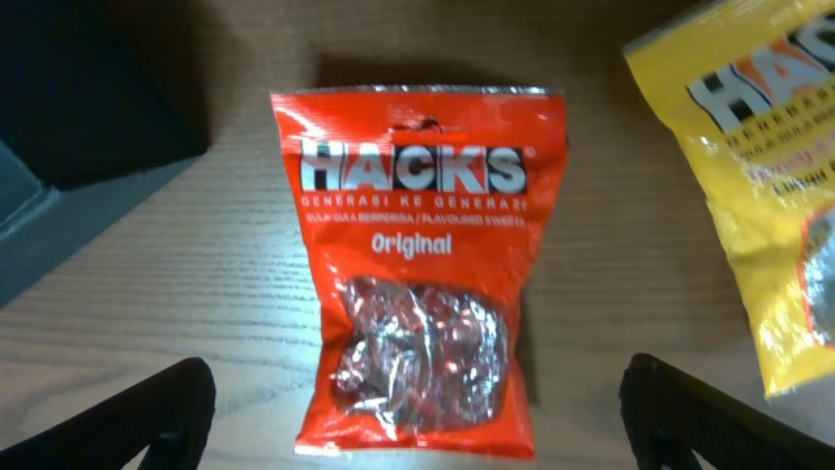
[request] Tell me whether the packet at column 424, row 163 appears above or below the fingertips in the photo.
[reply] above
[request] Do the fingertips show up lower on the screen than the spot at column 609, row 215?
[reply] yes
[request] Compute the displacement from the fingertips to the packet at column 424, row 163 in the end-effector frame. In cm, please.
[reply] right by 0.4, up by 2.8, forward by 8.5
